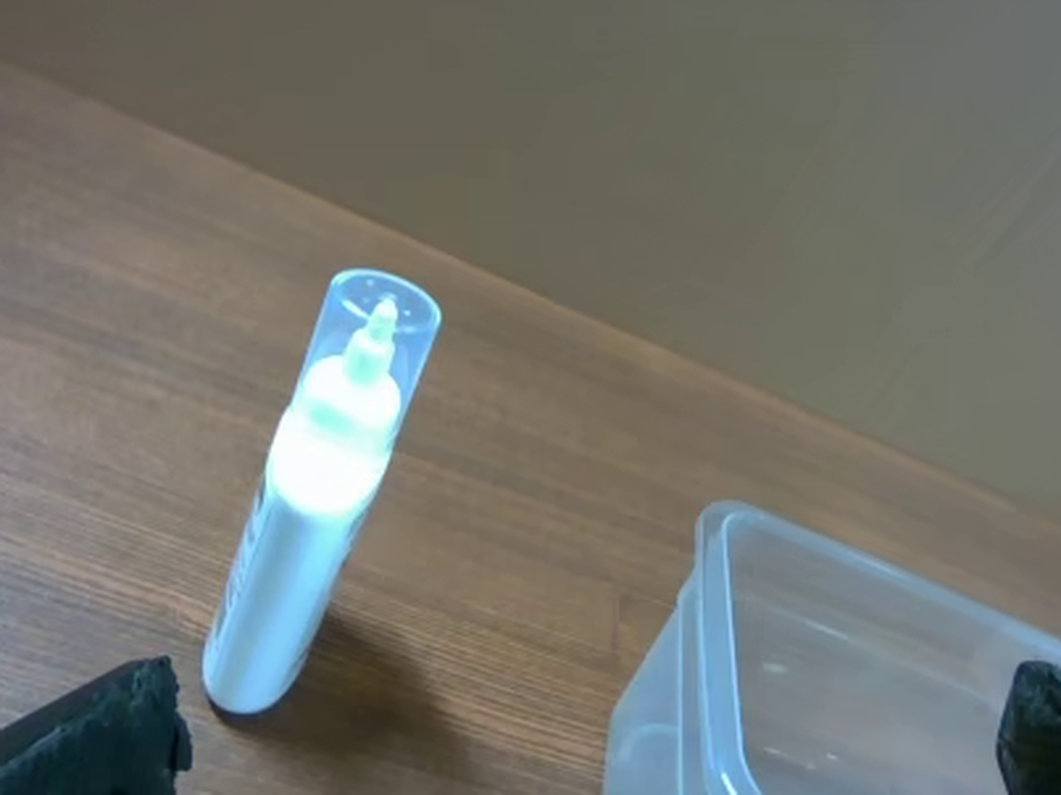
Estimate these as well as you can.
Input: Want the container located at (809, 712) farther from the image centre? Push it from which side, right or left?
Output: left
Input: If you kept only the pixel columns with index above width / 2, would the part of the container located at (809, 712) still be visible?
Output: yes
